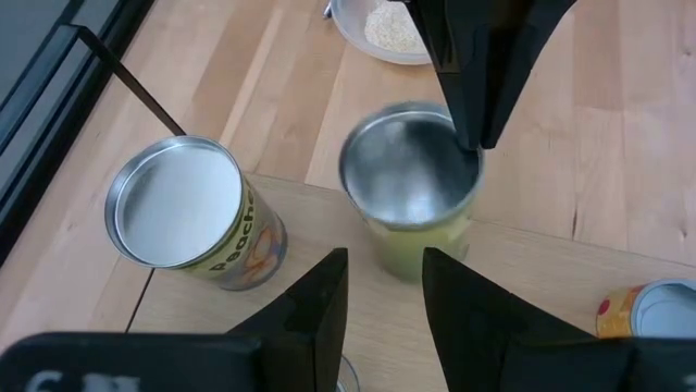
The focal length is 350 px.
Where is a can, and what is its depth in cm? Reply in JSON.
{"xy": [194, 223], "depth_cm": 16.9}
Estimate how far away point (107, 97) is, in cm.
37.0
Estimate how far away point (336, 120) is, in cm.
34.8
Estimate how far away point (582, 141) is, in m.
0.328
